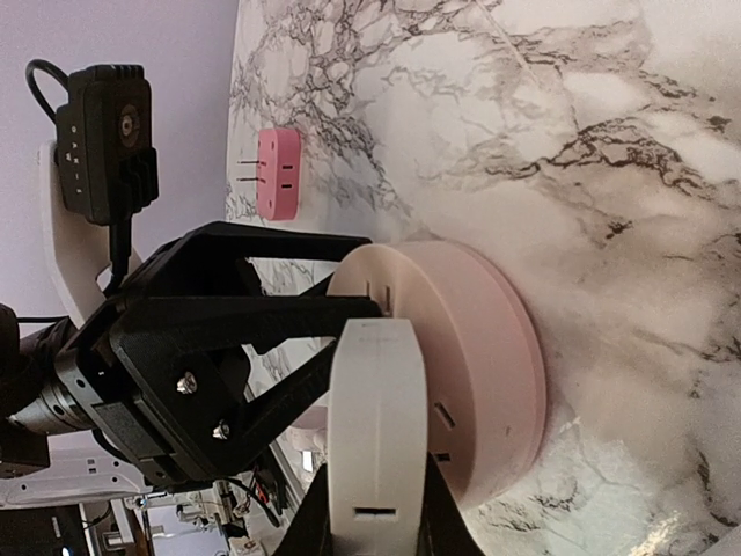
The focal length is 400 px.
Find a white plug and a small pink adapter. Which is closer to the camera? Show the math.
White plug: at (378, 429), depth ≈ 6.7 cm
Small pink adapter: at (278, 173), depth ≈ 25.2 cm
Compare the depths: 6.7 < 25.2
Closer: white plug
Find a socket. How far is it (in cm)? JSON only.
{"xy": [462, 358], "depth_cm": 9.3}
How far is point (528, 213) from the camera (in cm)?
10.7
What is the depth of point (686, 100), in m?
0.062
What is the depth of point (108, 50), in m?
0.411
